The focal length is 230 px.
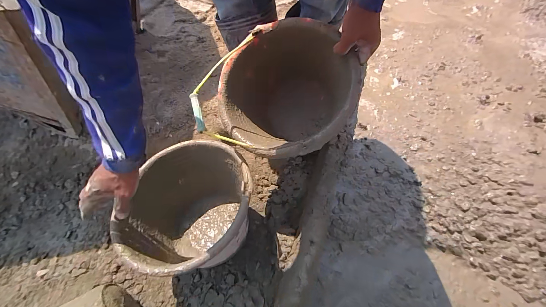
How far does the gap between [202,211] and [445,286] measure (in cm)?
76.6

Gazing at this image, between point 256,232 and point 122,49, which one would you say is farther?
point 256,232

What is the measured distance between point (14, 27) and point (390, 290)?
3.532 ft

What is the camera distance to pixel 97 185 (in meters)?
0.37

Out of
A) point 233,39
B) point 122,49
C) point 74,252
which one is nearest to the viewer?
point 122,49

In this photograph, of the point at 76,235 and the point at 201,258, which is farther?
the point at 76,235

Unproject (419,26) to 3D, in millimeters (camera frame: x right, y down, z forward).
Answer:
(679, -589, 1075)

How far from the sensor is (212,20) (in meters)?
1.19

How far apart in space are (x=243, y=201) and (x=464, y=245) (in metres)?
0.72

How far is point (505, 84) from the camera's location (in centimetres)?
86.6

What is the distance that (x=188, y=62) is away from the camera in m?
1.01

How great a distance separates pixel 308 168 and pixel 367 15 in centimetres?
45.3

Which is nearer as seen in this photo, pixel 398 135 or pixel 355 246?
pixel 355 246

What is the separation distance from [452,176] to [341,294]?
0.52 m

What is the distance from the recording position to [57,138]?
0.86 m

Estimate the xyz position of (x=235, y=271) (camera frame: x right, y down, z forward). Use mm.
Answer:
(-101, 318, 625)

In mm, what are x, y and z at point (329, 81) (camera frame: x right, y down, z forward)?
(152, -191, 617)

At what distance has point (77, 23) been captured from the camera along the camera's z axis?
266mm

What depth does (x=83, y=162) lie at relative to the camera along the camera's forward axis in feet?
2.66

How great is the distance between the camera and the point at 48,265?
0.65m

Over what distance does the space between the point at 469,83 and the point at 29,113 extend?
1.56 m

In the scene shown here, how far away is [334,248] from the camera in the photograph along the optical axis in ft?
2.30

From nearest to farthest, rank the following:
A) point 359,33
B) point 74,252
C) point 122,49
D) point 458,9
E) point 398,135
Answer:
point 122,49 → point 359,33 → point 74,252 → point 398,135 → point 458,9
